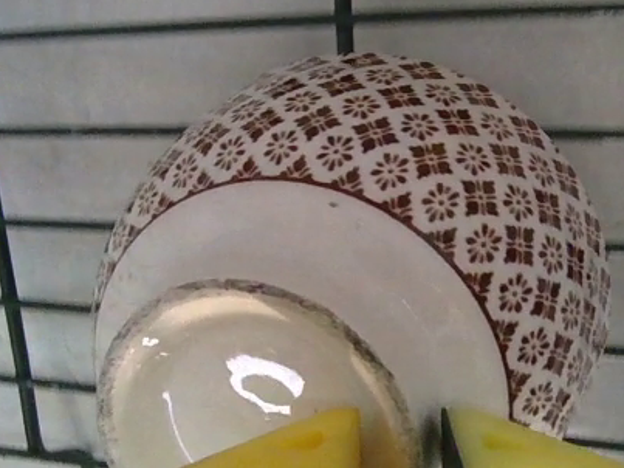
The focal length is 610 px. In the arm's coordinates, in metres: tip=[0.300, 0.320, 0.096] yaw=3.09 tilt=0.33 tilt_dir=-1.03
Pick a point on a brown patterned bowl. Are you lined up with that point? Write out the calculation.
Brown patterned bowl: pixel (423, 175)
Where the gripper would land: (403, 439)
Gap right in the image ≈ 0.001 m
Gap up in the image ≈ 0.039 m
Image right, in the arm's axes = (cos(yaw), sin(yaw)) = (cos(3.09), sin(3.09)) = (-0.999, 0.052)
Image up, in the arm's axes = (-sin(yaw), cos(yaw)) = (-0.052, -0.999)
Move = gap right × image right + gap up × image up = 0.001 × (-0.999, 0.052) + 0.039 × (-0.052, -0.999) = (-0.003, -0.039) m
New position = tip + move = (0.300, 0.320) + (-0.003, -0.039) = (0.297, 0.281) m
Length of the move = √((-0.003)² + (-0.039)²) = 0.039 m
Lined up (within 0.02 m)? 0.039 ≥ 0.02, so no
